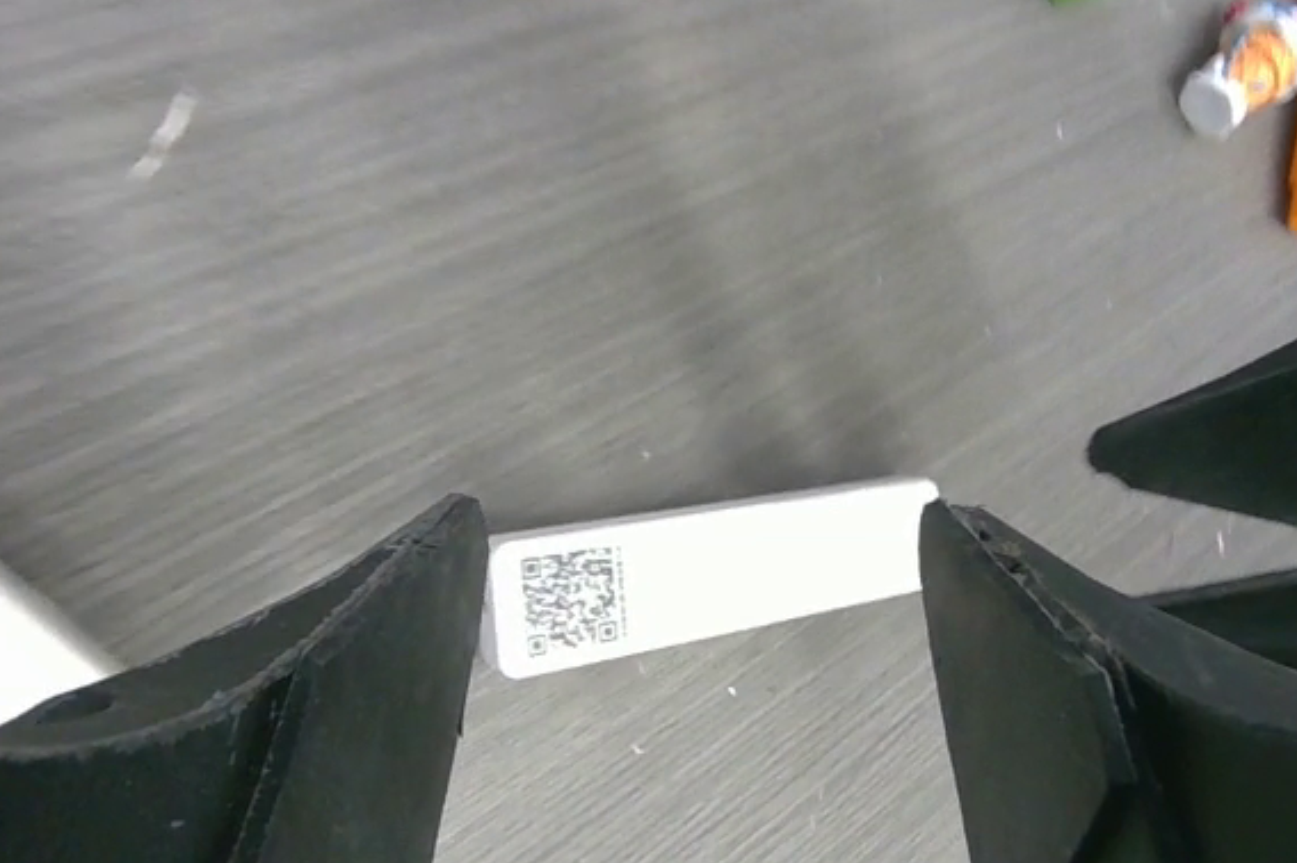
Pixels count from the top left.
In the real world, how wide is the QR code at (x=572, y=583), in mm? about 26 millimeters
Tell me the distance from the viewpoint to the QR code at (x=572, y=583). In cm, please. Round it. about 26 centimeters
